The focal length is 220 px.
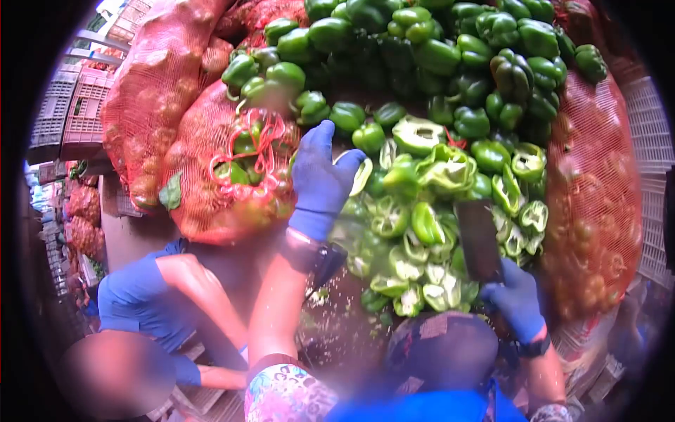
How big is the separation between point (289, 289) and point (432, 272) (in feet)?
1.072

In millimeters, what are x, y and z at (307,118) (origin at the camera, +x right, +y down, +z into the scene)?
(-90, -211, 417)

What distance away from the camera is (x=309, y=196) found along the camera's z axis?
0.945ft

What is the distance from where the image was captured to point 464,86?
31.7cm

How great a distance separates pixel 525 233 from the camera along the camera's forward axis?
0.388m

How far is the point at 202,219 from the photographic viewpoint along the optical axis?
15.44 inches

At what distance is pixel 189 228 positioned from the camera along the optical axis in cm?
39.9

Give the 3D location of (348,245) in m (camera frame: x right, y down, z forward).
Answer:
(-0.004, 0.062, 0.498)

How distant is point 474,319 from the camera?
9.52 inches

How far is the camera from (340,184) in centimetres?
28.5

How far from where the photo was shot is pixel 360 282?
0.540m

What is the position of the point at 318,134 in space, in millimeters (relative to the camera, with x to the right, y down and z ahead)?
(-46, -124, 298)

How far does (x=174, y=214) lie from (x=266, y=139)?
0.285m

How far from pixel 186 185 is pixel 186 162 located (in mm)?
57

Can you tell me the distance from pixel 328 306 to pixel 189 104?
2.137ft

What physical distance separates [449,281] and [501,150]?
0.295 meters

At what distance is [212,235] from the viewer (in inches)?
16.06

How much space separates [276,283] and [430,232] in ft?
0.913
